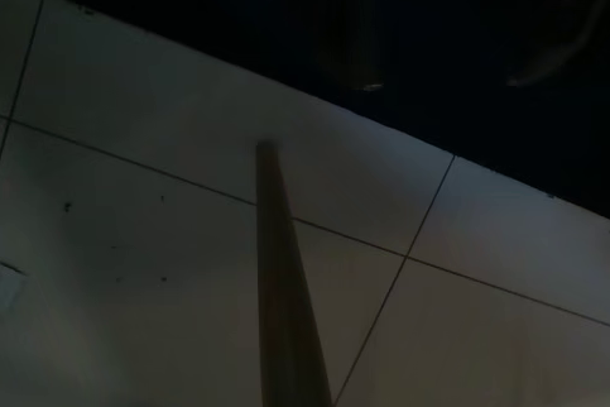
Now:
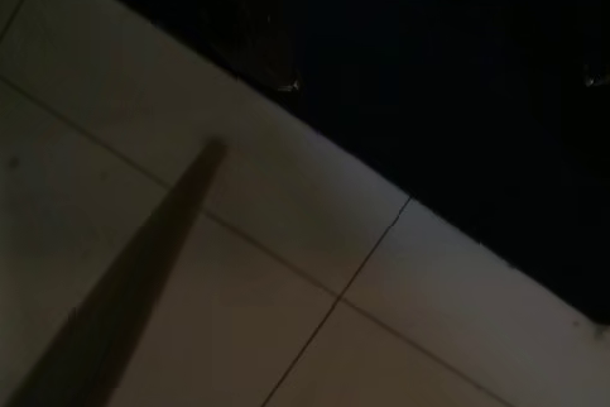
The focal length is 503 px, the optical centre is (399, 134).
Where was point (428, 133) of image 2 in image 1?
[463, 95]
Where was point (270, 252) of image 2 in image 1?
[335, 232]
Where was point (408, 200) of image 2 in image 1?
[453, 158]
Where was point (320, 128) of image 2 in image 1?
[361, 110]
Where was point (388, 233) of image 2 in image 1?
[440, 191]
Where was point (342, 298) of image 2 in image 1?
[409, 257]
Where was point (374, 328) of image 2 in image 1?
[440, 275]
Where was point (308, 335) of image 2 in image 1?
[383, 295]
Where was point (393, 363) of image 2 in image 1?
[462, 300]
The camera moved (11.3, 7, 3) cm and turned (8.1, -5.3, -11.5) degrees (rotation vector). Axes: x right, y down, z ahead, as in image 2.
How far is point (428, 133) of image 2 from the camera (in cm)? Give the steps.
Same point in image 1: (463, 95)
Lens distortion: small
With the camera's turn undone = (463, 95) rotated by (-8.1, 5.3, 11.5) degrees = (510, 184)
Parallax in x = 510 - 428 = 82 px
Pixels from centre = 510 - 399 = 111 px
Depth = (focal length * move right - pixels from centre * move ahead) / parallax = (503 * 11.3 - 111 * 3) / 82 = (5683.9 - 333) / 82 = 5350.9 / 82 = 65.3 cm
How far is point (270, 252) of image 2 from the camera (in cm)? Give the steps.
Same point in image 1: (335, 232)
Lens distortion: small
With the camera's turn undone = (335, 232) rotated by (-8.1, 5.3, 11.5) degrees = (354, 296)
Parallax in x = 354 - 270 = 84 px
Pixels from centre = 354 - 399 = -45 px
Depth = (focal length * move right - pixels from centre * move ahead) / parallax = (503 * 11.3 - (-45) * 3) / 84 = (5683.9 - (-135)) / 84 = 5818.9 / 84 = 69.3 cm
